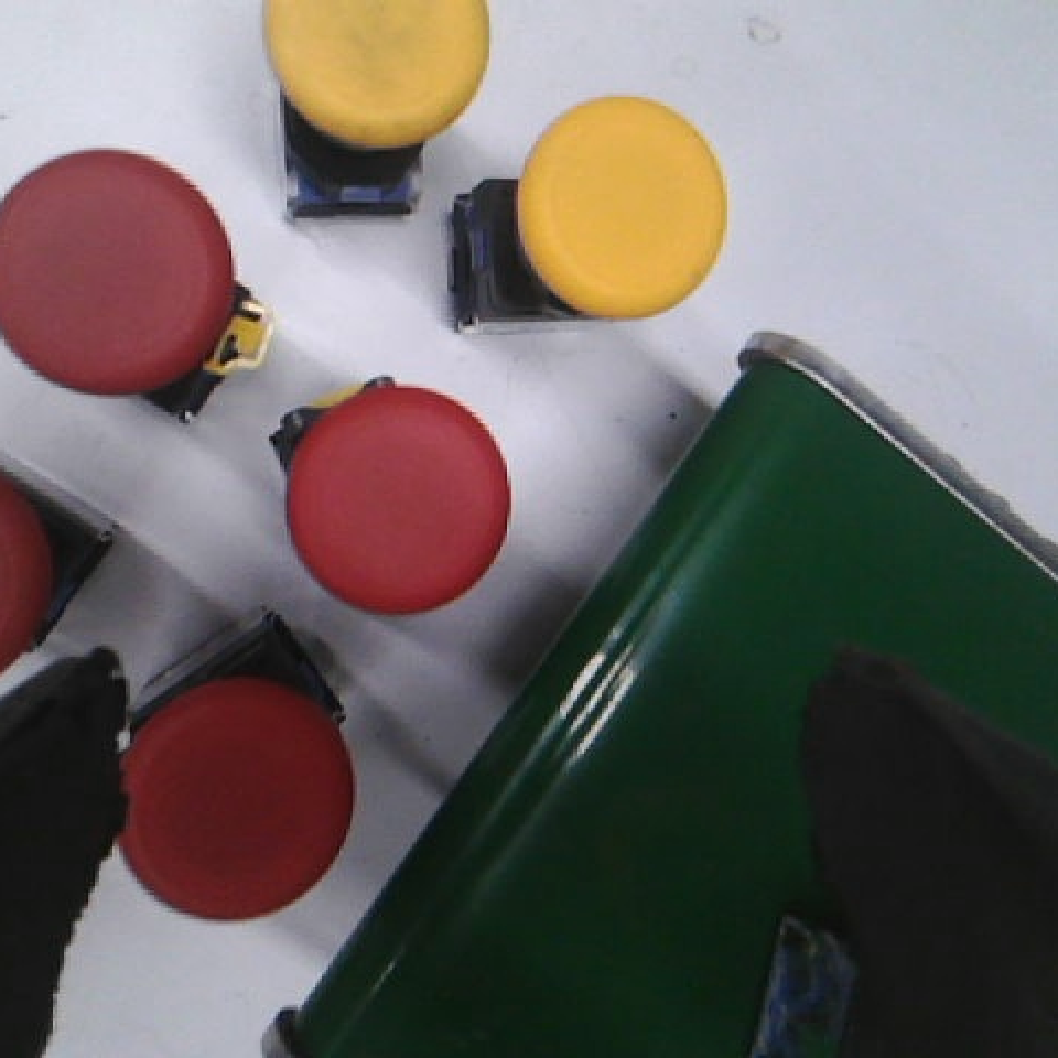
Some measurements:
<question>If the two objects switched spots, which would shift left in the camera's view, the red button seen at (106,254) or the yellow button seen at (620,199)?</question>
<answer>The yellow button</answer>
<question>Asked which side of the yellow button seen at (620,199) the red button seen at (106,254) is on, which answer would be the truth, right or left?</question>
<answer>Left</answer>
